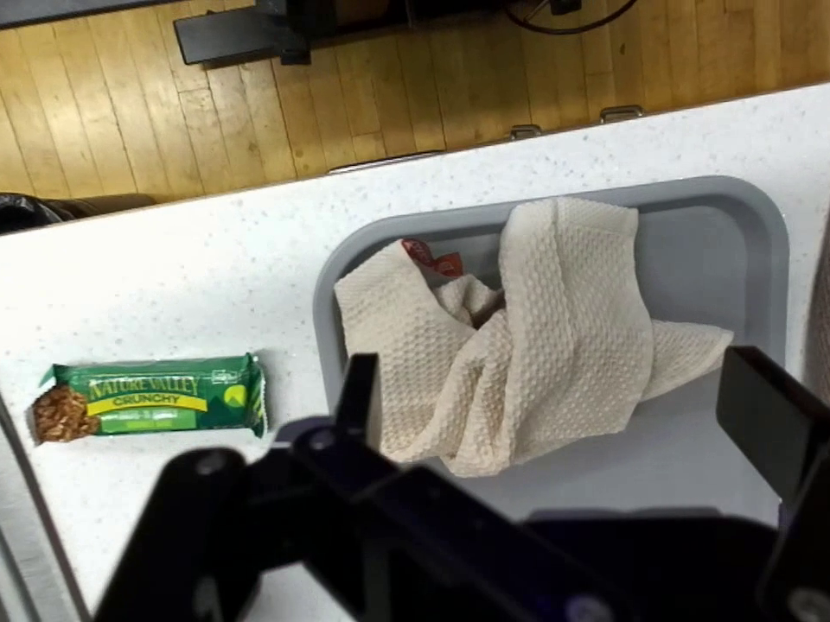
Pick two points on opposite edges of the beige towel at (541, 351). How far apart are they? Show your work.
Real span ≈ 13.2 cm
Edge pixels: (502, 233), (572, 440)
Span in the image = sqrt((572 - 502)^2 + (440 - 233)^2) = 219 px
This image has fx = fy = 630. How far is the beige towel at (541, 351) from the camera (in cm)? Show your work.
Depth = focal length * real span / span in the image = 630 * 13.2 / 219 = 38.0 cm
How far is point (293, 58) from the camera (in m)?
1.138
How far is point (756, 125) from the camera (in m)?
0.401
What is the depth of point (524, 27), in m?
1.221
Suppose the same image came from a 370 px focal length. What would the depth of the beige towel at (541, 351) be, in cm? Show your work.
Depth = focal length * real span / span in the image = 370 * 13.2 / 219 = 22.3 cm
